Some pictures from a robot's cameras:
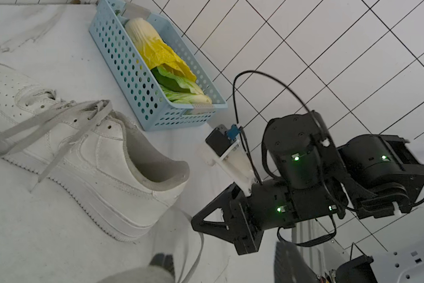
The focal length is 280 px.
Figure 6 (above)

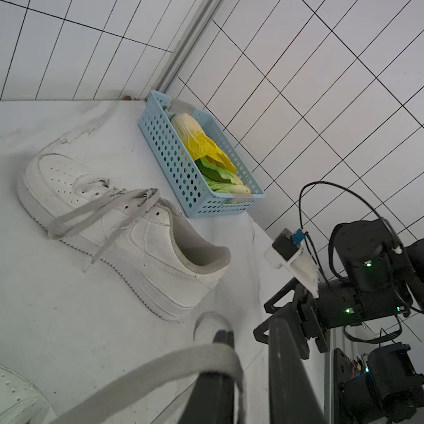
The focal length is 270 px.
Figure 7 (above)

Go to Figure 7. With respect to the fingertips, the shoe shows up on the left side of the frame.
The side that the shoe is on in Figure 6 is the left.
